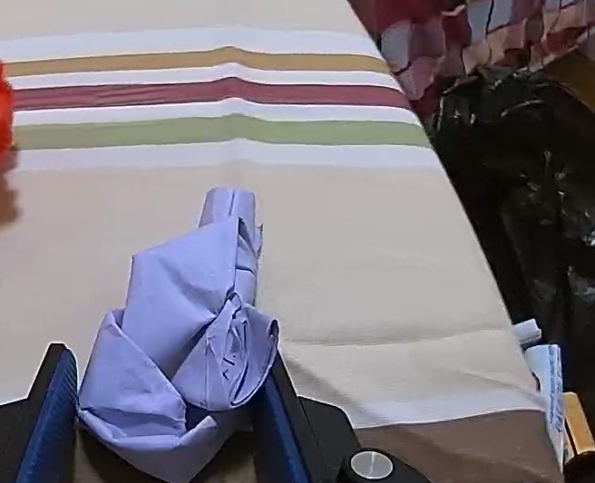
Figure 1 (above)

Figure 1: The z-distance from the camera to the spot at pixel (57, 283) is 13.5 centimeters.
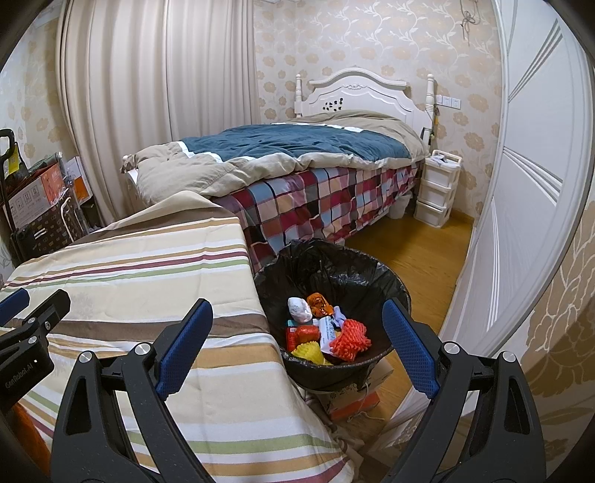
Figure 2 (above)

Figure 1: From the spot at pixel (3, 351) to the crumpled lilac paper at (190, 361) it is 5.2 centimeters.
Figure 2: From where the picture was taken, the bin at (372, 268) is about 43.2 centimeters away.
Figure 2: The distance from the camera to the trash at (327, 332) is 39.1 centimeters.
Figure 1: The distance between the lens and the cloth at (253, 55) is 20.6 centimeters.
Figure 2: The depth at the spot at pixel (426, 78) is 137.6 centimeters.
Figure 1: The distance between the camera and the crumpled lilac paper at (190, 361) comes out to 10.7 centimeters.
